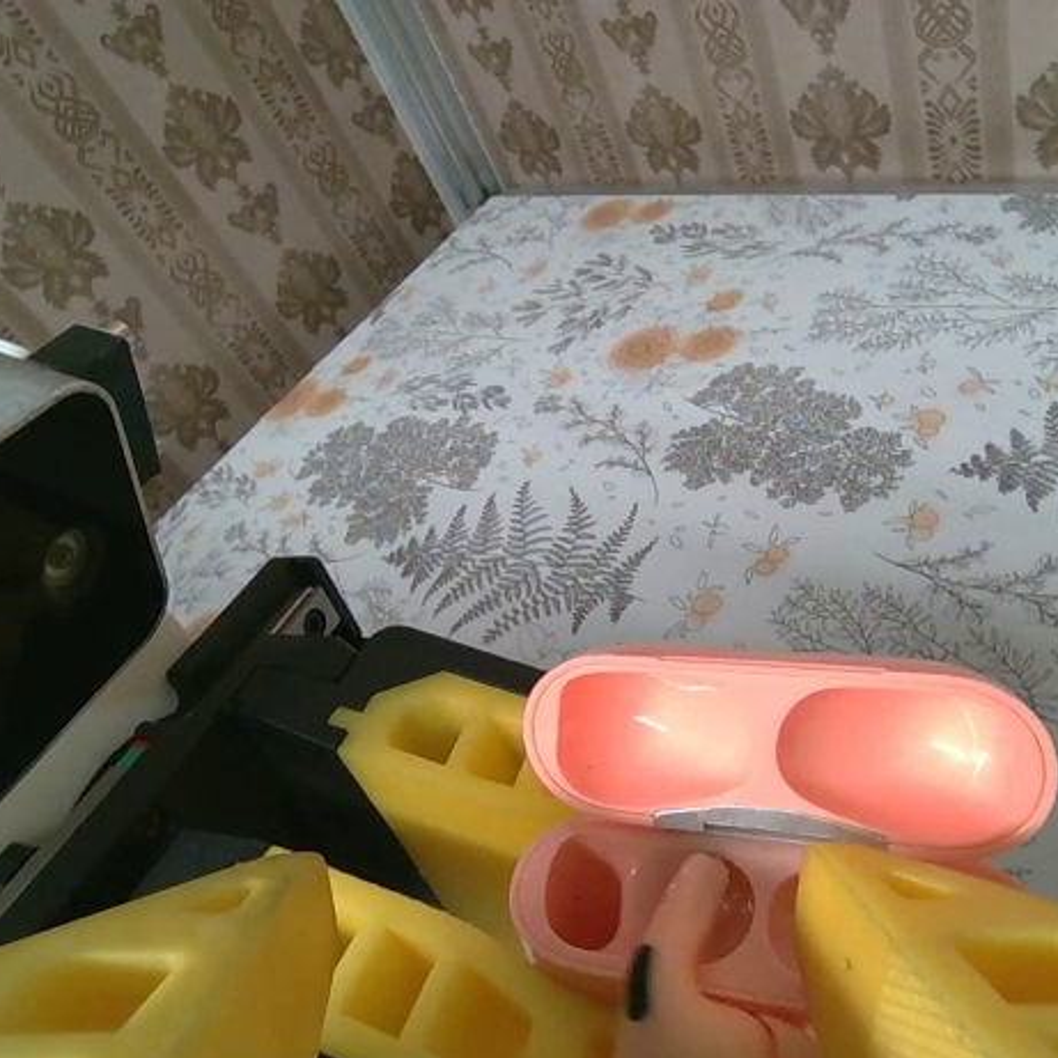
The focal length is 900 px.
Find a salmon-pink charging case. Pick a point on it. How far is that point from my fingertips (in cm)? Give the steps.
Where the fingertips would meet: pixel (568, 891), depth ≈ 9.3 cm
Salmon-pink charging case: pixel (758, 758), depth ≈ 10.3 cm
Forward = object depth - fingertip depth = 10.3 - 9.3 = 1.0 cm
Right of the fingertips ≈ 2.2 cm
Down from the fingertips ≈ -1.2 cm
Straight-line distance = sqrt(forward^2 + right^2 + down^2) = sqrt(1.0^2 + 2.2^2 + (-1.2)^2) = 2.7 cm
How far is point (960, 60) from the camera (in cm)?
48.7
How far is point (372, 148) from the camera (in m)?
0.75
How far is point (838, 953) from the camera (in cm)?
8.3
